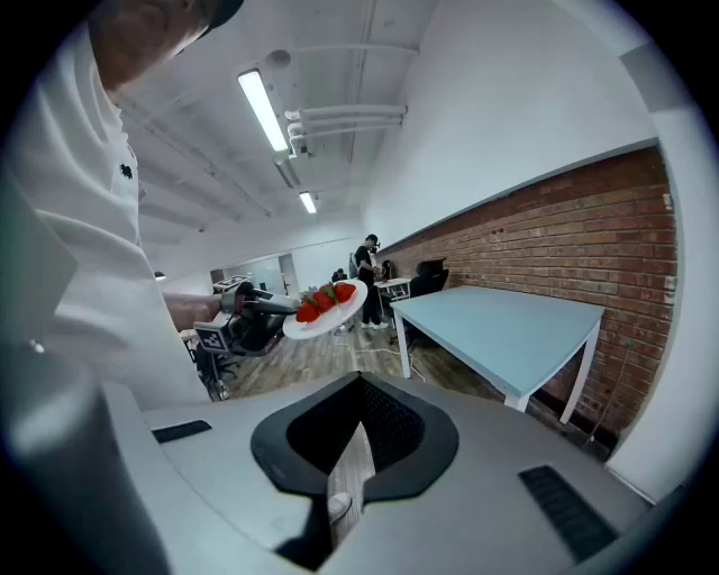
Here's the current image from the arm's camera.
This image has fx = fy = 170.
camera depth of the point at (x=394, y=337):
232.8 centimeters
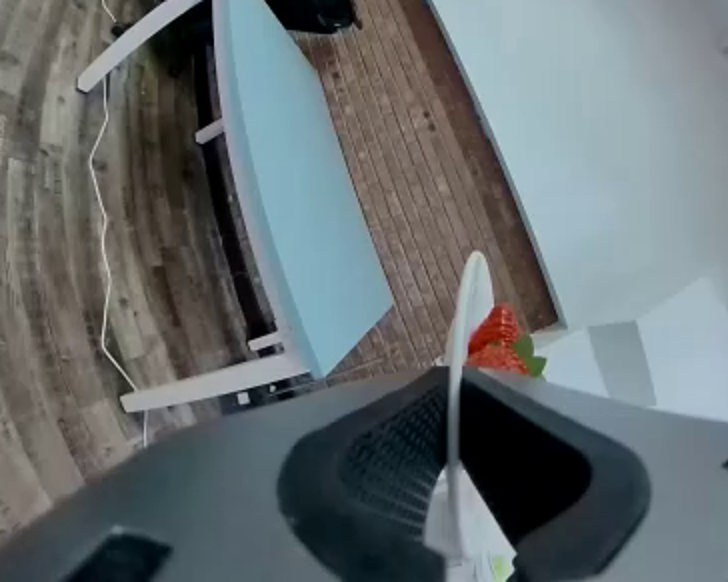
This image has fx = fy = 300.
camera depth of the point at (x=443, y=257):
130.0 centimeters
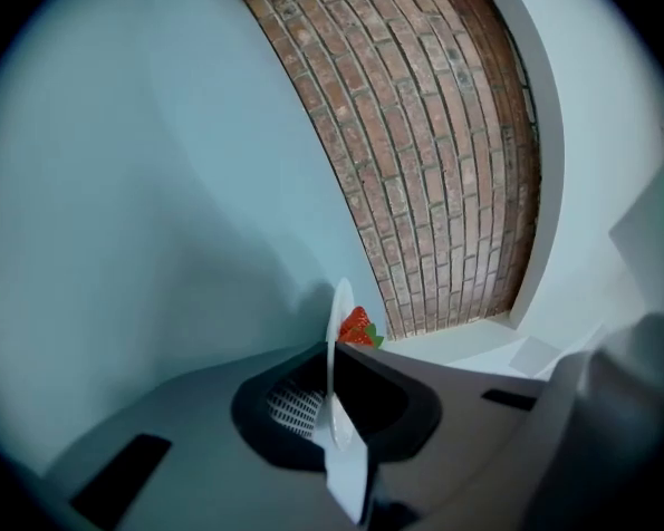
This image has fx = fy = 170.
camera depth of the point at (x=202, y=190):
7.6 centimeters
